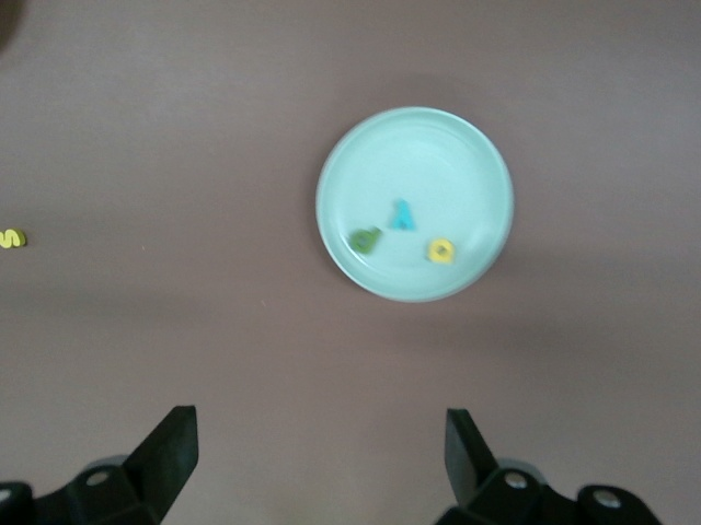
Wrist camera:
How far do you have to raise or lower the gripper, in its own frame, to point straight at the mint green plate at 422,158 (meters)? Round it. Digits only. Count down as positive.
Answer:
-0.14
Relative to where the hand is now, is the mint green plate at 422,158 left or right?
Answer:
right
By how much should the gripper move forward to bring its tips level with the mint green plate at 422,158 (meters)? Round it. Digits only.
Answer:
0.29
